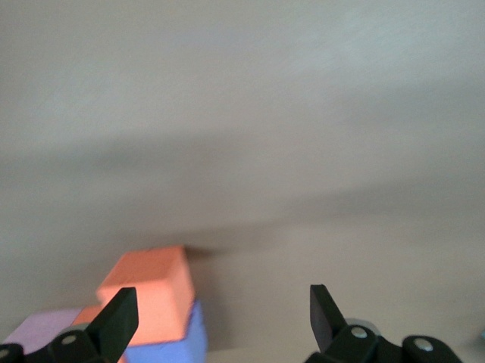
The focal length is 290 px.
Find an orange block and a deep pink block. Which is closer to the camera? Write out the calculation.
Orange block: at (159, 274), depth ≈ 25.4 cm
Deep pink block: at (41, 327), depth ≈ 29.8 cm
Depths: 25.4 < 29.8
Closer: orange block
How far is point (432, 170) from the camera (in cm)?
27.0
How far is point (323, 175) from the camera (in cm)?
27.3
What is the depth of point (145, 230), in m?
0.290
